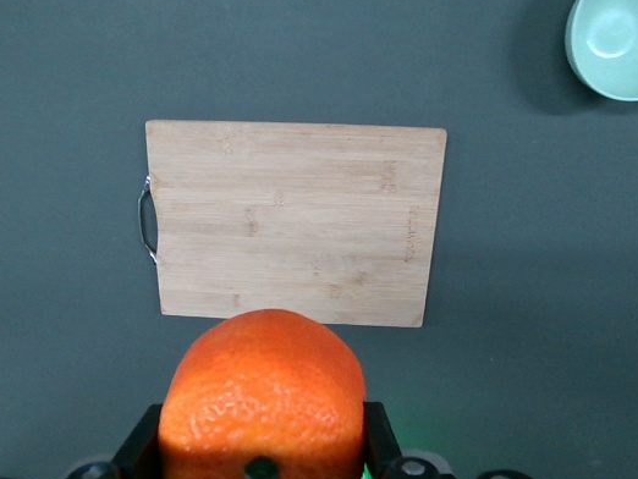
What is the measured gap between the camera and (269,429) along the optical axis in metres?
0.12

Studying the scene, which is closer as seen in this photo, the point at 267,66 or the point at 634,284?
the point at 267,66

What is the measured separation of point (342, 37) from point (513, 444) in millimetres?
573

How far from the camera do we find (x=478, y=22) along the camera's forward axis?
50.1 cm

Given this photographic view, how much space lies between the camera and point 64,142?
1.770ft

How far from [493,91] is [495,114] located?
24 millimetres

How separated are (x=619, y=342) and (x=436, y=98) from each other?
1.272ft

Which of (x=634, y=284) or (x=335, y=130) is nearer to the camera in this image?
(x=335, y=130)

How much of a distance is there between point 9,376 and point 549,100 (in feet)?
2.53

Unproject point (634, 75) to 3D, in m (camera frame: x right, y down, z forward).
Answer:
(0.311, -0.161, 0.488)

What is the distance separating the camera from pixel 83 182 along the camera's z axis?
553 millimetres

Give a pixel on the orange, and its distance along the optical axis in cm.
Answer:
(262, 425), 12.4 cm

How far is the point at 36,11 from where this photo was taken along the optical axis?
50.0 cm

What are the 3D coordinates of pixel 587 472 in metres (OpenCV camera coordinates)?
(0.380, 0.330, 0.666)

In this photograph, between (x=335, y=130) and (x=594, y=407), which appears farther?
(x=594, y=407)

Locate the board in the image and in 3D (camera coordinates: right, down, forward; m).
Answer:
(293, 221), at (-0.030, -0.020, 0.551)

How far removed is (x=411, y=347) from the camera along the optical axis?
0.61 m

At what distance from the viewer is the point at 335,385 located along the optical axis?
0.14 m

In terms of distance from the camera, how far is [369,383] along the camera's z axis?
627 mm

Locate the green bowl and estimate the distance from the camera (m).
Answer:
(630, 31), 0.490 m
